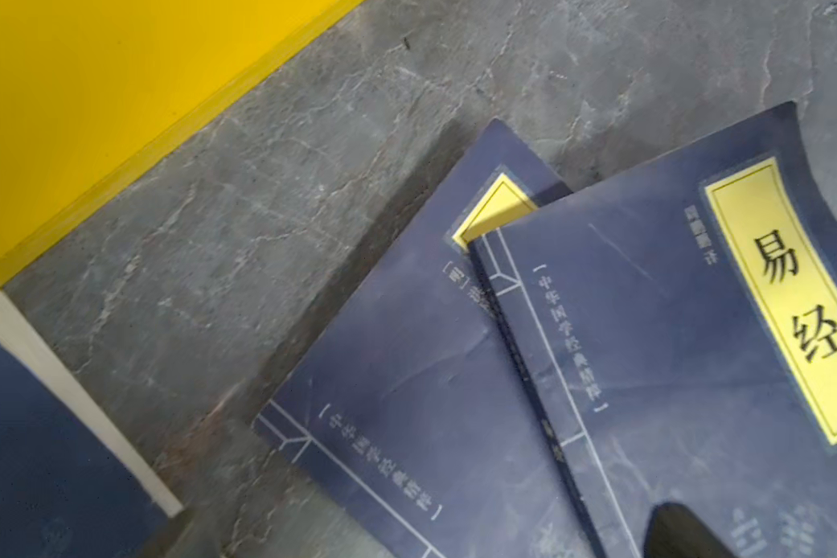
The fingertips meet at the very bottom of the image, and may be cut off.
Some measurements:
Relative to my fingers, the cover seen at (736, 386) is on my right.
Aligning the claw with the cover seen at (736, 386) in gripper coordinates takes 10.4 cm right and 3.4 cm down.
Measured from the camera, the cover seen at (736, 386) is 17.8 cm away.
